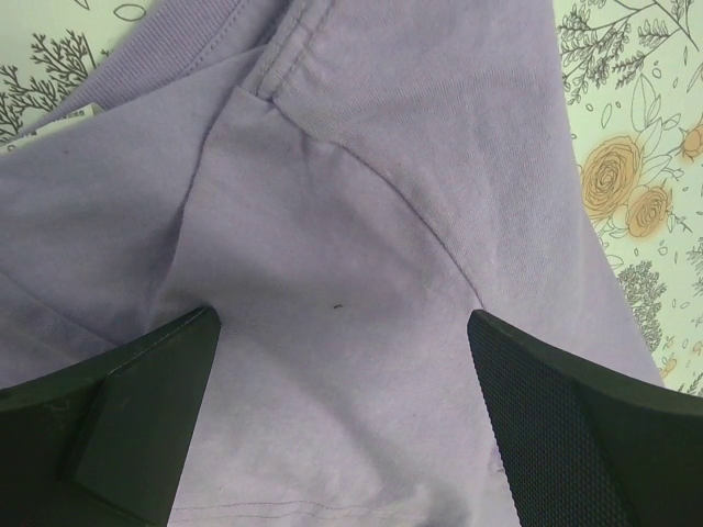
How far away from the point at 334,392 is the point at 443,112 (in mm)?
120

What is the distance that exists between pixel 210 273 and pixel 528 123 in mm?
133

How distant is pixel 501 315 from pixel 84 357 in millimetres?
172

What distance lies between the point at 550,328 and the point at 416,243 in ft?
0.341

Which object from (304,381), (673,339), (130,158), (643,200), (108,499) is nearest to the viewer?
(108,499)

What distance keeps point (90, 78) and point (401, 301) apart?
0.421ft

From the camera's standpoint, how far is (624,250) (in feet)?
0.733

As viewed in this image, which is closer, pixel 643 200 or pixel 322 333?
pixel 322 333

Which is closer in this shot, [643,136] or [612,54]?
[612,54]

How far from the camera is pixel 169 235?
13.6 centimetres

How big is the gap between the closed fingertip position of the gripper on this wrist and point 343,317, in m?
0.022

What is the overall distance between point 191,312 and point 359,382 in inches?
3.19

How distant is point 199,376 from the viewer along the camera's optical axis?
0.444 ft

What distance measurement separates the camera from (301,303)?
162mm

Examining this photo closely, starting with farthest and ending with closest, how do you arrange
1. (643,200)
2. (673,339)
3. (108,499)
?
(673,339) > (643,200) > (108,499)

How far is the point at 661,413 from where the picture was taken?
0.201 ft

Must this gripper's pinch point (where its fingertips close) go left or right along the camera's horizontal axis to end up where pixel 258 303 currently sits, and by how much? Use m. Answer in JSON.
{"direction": "left", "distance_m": 0.029}

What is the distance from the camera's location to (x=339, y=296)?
16.7 centimetres

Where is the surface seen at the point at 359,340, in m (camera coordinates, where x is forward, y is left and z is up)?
(0.178, -0.007, -0.030)

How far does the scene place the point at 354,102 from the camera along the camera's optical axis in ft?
0.459

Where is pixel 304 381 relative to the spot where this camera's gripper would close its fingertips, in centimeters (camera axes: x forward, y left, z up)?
(2.8, 1.4, -2.9)

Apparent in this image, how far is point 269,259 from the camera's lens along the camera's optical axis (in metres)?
0.150

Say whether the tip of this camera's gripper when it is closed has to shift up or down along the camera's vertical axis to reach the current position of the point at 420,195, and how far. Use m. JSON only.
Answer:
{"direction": "up", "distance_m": 0.045}

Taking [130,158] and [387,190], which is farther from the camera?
[387,190]

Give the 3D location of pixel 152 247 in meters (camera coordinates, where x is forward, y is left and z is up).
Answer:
(0.136, 0.060, 0.006)

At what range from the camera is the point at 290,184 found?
0.476 feet

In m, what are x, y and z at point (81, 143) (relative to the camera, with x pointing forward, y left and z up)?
(0.116, 0.071, 0.034)
